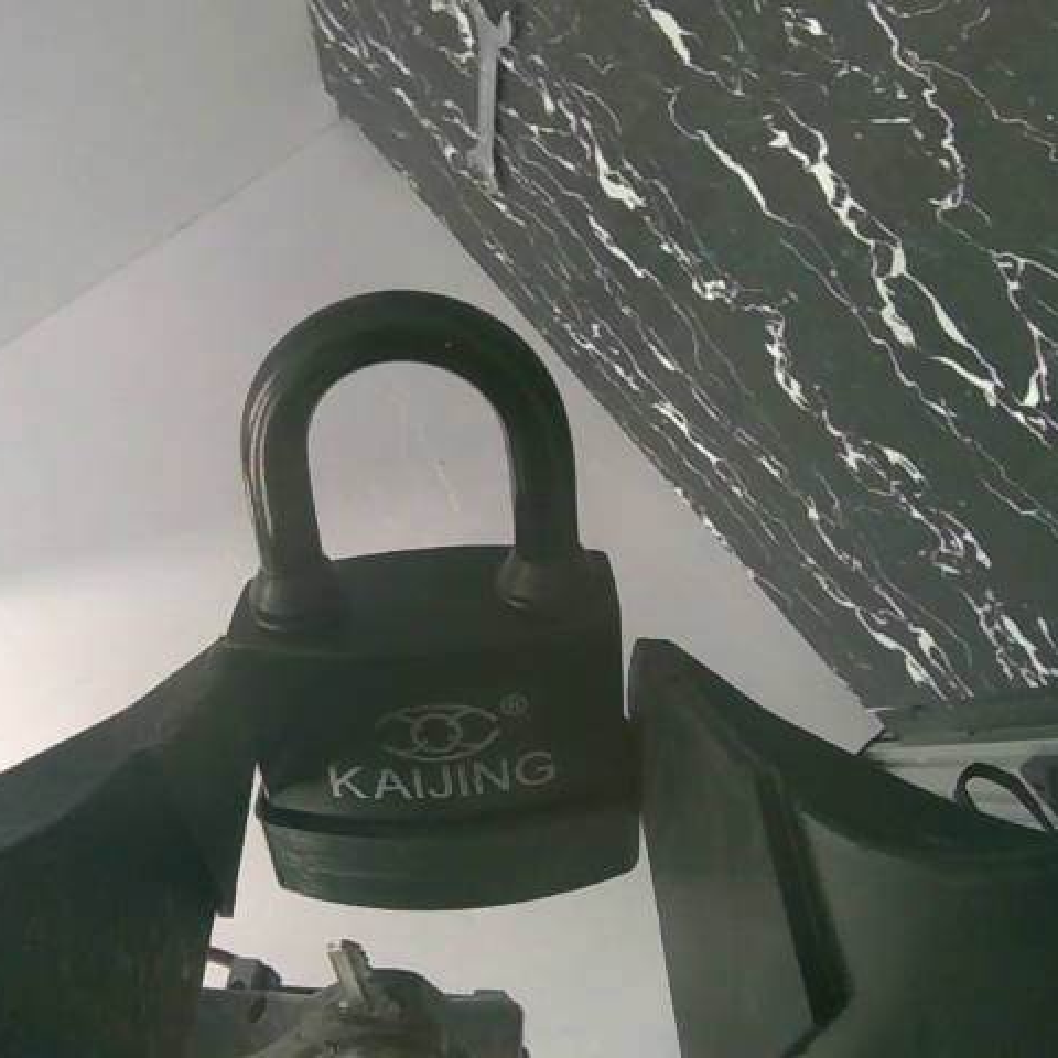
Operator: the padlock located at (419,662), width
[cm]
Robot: 5.7 cm
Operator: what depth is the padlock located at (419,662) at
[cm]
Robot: 13.1 cm
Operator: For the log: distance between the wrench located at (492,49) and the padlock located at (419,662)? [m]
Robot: 0.519 m
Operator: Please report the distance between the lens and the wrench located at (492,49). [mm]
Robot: 553 mm
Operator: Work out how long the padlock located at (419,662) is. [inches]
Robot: 3.4 in
